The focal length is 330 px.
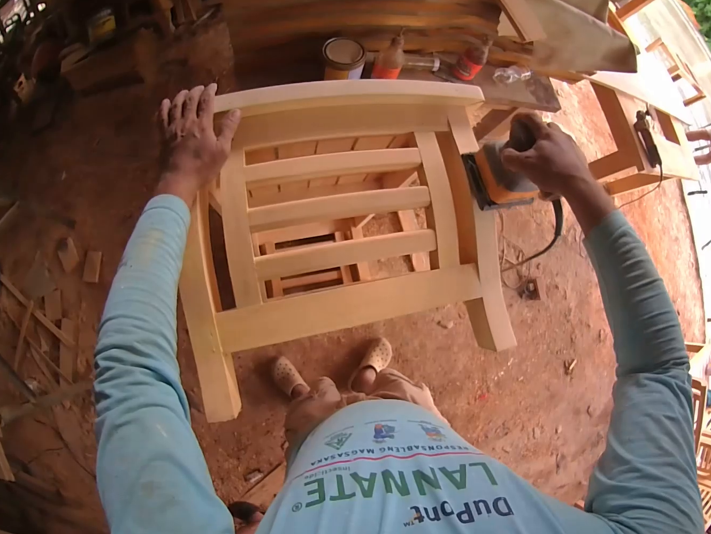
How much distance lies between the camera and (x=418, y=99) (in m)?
0.489

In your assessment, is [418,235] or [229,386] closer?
[229,386]

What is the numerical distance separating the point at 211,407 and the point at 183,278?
0.176m

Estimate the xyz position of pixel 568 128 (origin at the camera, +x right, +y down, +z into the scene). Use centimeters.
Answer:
(136.8, -96.4, 171.8)

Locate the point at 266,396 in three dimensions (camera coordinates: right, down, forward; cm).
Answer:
(-40.6, 56.0, 134.3)

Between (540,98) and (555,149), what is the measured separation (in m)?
0.765

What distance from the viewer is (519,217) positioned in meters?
1.622

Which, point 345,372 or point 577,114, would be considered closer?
point 345,372

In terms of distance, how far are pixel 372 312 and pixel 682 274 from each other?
126.24 inches

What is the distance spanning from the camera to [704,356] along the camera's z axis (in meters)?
1.445

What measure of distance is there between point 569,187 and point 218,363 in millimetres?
500

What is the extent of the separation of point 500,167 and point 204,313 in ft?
1.511

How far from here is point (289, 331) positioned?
45.4cm

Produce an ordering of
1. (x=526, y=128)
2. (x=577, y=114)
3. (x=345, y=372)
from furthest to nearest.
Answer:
(x=577, y=114) > (x=345, y=372) > (x=526, y=128)

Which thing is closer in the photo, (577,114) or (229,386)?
(229,386)

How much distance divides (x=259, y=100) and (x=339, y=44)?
0.344m

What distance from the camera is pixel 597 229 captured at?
29.4 centimetres

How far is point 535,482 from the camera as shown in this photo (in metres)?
1.491

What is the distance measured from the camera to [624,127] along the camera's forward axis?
0.995 meters

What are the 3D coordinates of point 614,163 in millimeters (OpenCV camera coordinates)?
(1155, -508, 1110)

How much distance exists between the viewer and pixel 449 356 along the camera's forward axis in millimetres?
1518

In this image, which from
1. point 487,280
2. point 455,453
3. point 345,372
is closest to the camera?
point 455,453

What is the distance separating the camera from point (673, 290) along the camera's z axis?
5.748 feet
